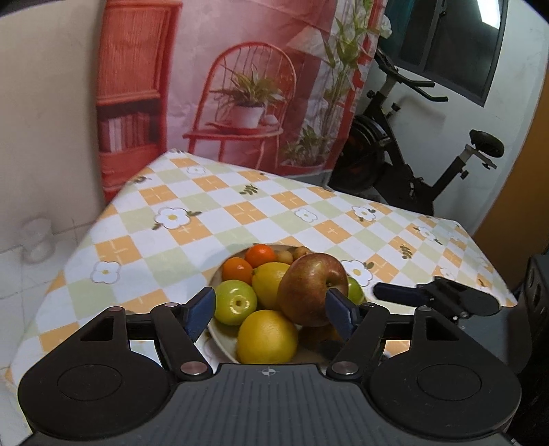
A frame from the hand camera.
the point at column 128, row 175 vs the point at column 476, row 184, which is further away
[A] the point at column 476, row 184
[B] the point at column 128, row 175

A

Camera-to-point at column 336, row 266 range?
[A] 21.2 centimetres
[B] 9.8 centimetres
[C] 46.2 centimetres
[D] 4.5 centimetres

A

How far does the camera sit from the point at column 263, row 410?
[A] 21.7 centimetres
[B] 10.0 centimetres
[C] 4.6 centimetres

C

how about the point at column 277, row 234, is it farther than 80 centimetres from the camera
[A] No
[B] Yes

A

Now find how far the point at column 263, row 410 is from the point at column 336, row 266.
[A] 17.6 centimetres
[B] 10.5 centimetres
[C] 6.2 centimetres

A

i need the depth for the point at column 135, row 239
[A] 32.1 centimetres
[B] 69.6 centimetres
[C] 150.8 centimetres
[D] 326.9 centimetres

A

